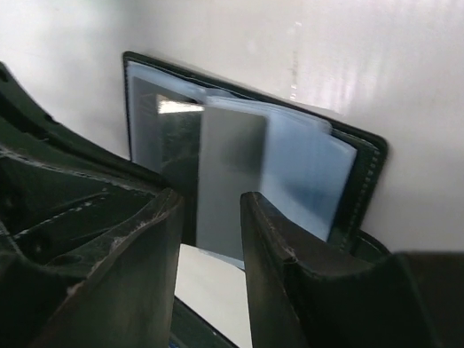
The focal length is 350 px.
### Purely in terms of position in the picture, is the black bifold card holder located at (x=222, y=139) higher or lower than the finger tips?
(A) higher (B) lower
A

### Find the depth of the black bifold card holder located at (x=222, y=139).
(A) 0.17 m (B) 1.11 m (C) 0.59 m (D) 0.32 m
A

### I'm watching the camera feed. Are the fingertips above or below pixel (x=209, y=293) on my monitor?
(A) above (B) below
A

